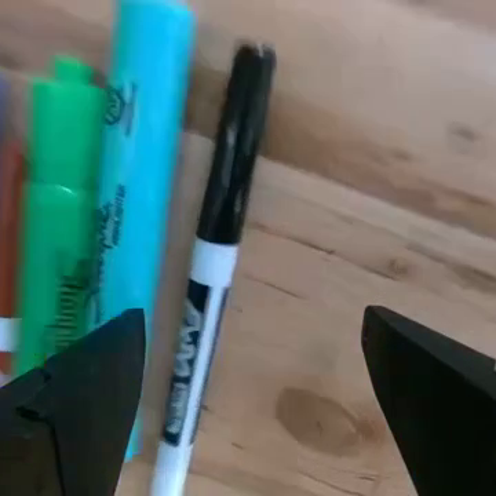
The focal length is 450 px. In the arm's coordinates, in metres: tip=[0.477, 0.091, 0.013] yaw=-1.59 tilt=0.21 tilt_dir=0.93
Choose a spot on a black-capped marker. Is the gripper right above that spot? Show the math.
Black-capped marker: pixel (208, 310)
Where the gripper would land: (264, 301)
Error right in the picture ~ -0.014 m
Error up in the picture ~ 0.001 m
Picture right, in the arm's axes = (cos(yaw), sin(yaw)) = (cos(-1.59), sin(-1.59)) = (-0.019, -1.000)
Picture up, in the arm's axes = (-sin(yaw), cos(yaw)) = (1.000, -0.019)
Move = error right * picture right + error up * picture up = -0.014 * (-0.019, -1.000) + 0.001 * (1.000, -0.019) = (0.001, 0.014) m
New position = tip + move = (0.477, 0.091) + (0.001, 0.014) = (0.478, 0.105) m
Distance to move = sqrt(0.001**2 + 0.014**2) = 0.014 m
Lined up (within 0.02 m)? 0.014 < 0.02, so yes
